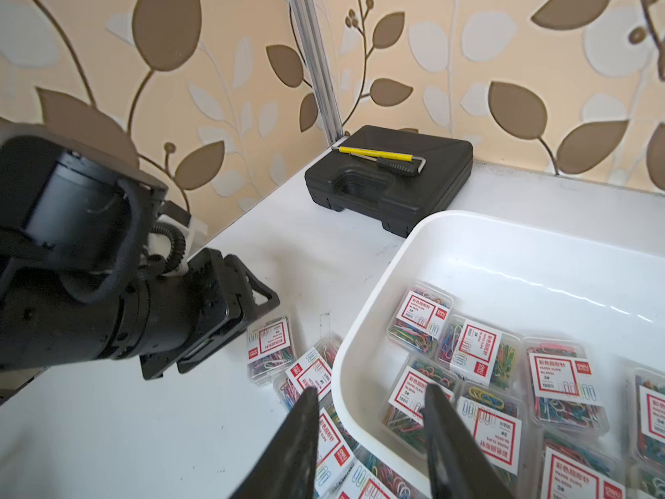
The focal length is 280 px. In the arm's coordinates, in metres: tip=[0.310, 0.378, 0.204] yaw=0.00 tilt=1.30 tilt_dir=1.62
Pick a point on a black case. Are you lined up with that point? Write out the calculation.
Black case: pixel (347, 182)
Spot straight below the gripper: (405, 483)
Error right in the image ≈ -0.065 m
Error up in the image ≈ 0.386 m
Image right, in the arm's axes = (cos(yaw), sin(yaw)) = (cos(0.00), sin(0.00)) = (1.000, 0.000)
Image up, in the arm's axes = (-sin(yaw), cos(yaw)) = (0.000, 1.000)
Move = error right × image right + error up × image up = -0.065 × (1.000, 0.000) + 0.386 × (0.000, 1.000) = (-0.065, 0.386) m
Goal = tip + move = (0.310, 0.378) + (-0.065, 0.386) = (0.245, 0.764) m
Distance to move = √((-0.065)² + 0.386²) = 0.391 m
Lined up (within 0.02 m)? 0.391 ≥ 0.02, so no
